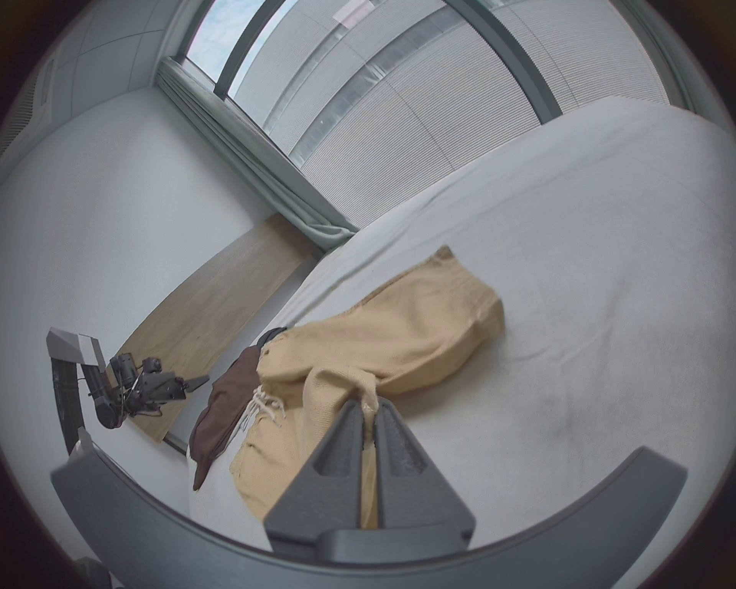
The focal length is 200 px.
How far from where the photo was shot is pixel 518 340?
0.134 meters

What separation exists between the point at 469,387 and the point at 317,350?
221mm

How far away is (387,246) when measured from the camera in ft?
1.859

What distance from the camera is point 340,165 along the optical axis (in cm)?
106.4

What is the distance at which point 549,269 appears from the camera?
150 mm

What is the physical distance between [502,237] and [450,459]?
10.55 inches

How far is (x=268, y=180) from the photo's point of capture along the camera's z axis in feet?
3.591

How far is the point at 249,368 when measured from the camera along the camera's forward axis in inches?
19.24

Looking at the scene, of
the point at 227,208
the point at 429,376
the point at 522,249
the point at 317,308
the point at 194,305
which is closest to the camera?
the point at 429,376

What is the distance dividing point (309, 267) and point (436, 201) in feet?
3.483

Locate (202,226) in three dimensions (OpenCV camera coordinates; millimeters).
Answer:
(-982, -412, 939)

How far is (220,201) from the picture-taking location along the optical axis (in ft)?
3.466

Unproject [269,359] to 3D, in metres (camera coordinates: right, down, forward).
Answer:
(-0.195, 0.127, 0.361)

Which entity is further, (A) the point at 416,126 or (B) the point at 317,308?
(A) the point at 416,126

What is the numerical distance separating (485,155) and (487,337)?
92.3 cm

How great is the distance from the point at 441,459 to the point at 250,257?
126.0cm

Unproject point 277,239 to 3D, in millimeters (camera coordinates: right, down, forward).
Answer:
(-599, -371, 1230)

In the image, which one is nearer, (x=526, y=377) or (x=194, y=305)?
(x=526, y=377)

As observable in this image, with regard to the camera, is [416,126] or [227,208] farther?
[227,208]

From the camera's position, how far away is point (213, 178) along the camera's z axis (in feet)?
3.411

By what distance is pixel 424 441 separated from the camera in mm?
130

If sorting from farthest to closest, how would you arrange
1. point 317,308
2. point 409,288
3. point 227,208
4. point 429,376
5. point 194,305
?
point 227,208
point 194,305
point 317,308
point 409,288
point 429,376

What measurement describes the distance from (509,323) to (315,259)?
1.422 m
